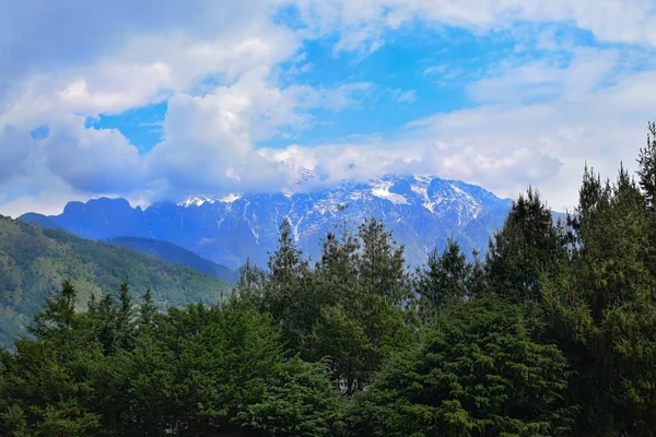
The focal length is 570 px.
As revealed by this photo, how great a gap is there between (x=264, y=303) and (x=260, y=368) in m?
16.2

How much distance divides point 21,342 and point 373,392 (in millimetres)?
18333

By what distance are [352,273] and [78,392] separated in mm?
22437

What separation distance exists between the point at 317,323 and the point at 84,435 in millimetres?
13221

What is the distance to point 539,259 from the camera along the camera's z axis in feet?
112

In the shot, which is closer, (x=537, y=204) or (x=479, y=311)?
(x=479, y=311)

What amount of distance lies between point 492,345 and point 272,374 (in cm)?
1083

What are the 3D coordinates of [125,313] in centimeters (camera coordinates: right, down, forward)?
(-1386, 646, 3862)

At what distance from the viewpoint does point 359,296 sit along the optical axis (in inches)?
1394

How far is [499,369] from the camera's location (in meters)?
20.8

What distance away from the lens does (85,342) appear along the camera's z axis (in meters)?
30.0

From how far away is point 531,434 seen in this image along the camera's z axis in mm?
19422

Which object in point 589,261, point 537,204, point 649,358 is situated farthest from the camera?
point 537,204

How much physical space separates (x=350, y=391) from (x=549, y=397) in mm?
13384

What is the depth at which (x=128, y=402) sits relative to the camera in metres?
27.4

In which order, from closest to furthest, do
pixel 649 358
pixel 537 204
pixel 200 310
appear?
1. pixel 649 358
2. pixel 200 310
3. pixel 537 204

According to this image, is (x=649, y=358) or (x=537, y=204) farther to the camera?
(x=537, y=204)

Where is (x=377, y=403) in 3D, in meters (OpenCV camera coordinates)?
(2.05, 7.63, 23.27)

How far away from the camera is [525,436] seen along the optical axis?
19375mm

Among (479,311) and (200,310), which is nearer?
(479,311)

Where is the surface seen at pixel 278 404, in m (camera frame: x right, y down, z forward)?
(-2.14, 8.01, 24.30)

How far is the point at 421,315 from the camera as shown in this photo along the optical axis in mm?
38219

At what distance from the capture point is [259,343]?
89.8 feet
